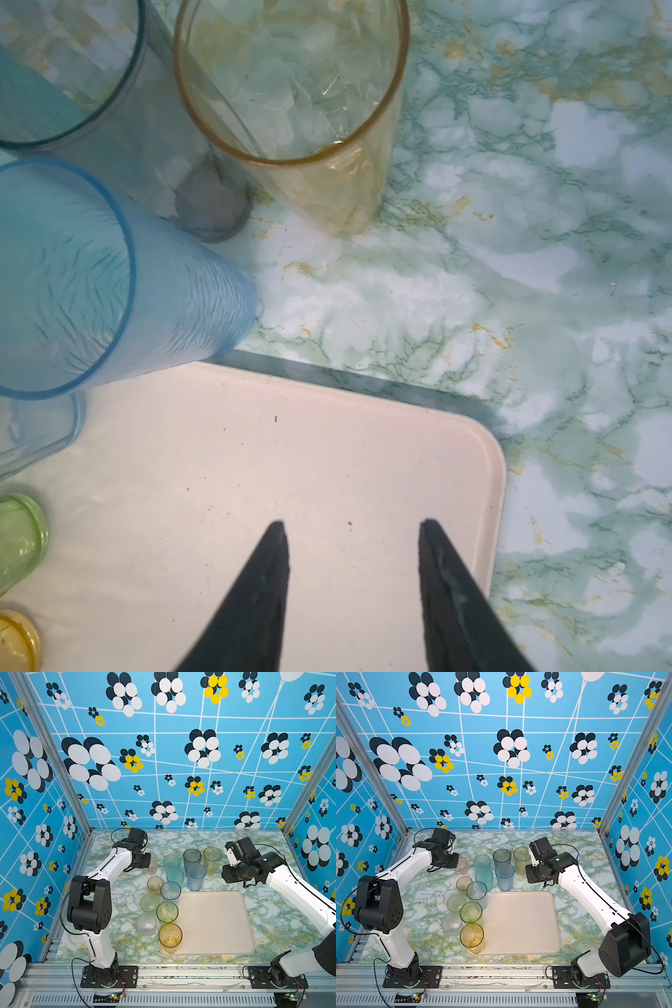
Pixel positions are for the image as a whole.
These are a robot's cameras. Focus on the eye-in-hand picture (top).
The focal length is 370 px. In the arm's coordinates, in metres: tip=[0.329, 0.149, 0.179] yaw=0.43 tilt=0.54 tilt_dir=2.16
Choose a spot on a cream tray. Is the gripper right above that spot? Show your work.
Cream tray: pixel (250, 466)
Going straight down, the gripper lands at: (369, 422)
Gap right in the picture ≈ -0.085 m
Gap up in the picture ≈ -0.031 m
Picture right, in the arm's axes = (cos(yaw), sin(yaw)) = (cos(0.43), sin(0.43)) = (0.909, 0.417)
Picture up, in the arm's axes = (-sin(yaw), cos(yaw)) = (-0.417, 0.909)
Move = gap right × picture right + gap up × picture up = -0.085 × (0.909, 0.417) + (-0.031) × (-0.417, 0.909) = (-0.064, -0.064) m
Goal = tip + move = (0.329, 0.149) + (-0.064, -0.064) = (0.265, 0.085) m
Distance to move = √((-0.064)² + (-0.064)²) = 0.091 m
Lined up (within 0.02 m)? 0.091 ≥ 0.02, so no
